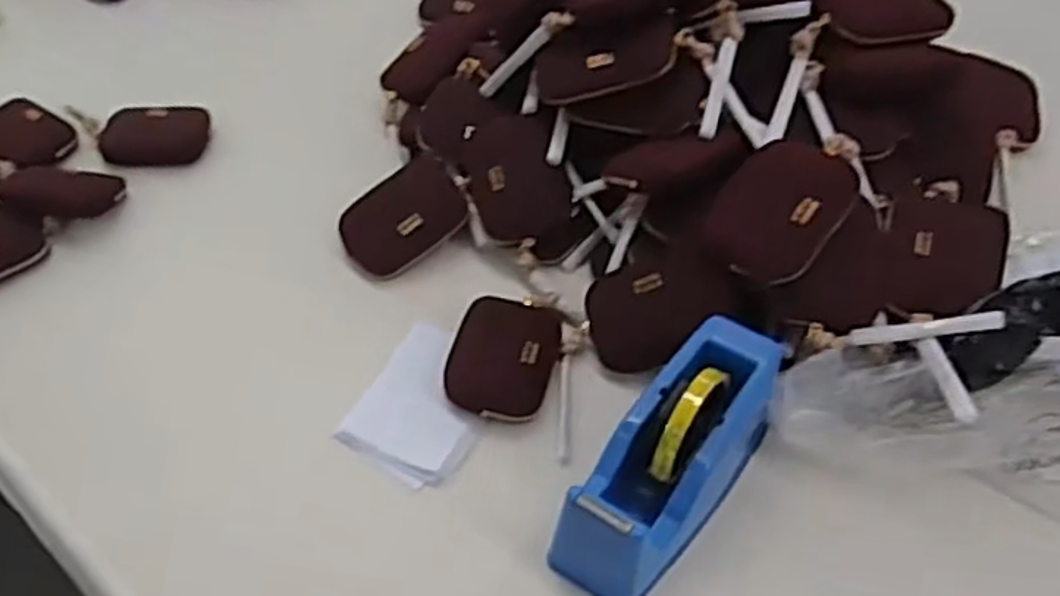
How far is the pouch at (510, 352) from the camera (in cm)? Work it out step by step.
Edge pixels: (527, 302), (484, 419)
Real size ≈ 10.3 cm
Apparent size = √((527 - 484)² + (419 - 302)²) = 125 px
Focal length ≈ 880 px
Depth = focal length × real size / apparent size = 880 × 10.3 / 125 = 72.5 cm
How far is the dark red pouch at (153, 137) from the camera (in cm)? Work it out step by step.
Edge pixels: (95, 137), (211, 137)
Real size ≈ 12.5 cm
Apparent size = 211 - 95 = 116 px
Depth = focal length × real size / apparent size = 880 × 12.5 / 116 = 94.8 cm
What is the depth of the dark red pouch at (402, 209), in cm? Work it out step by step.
Edge pixels: (348, 258), (455, 178)
Real size ≈ 12.4 cm
Apparent size = √((455 - 348)² + (258 - 178)²) = 134 px
Depth = focal length × real size / apparent size = 880 × 12.4 / 134 = 81.4 cm
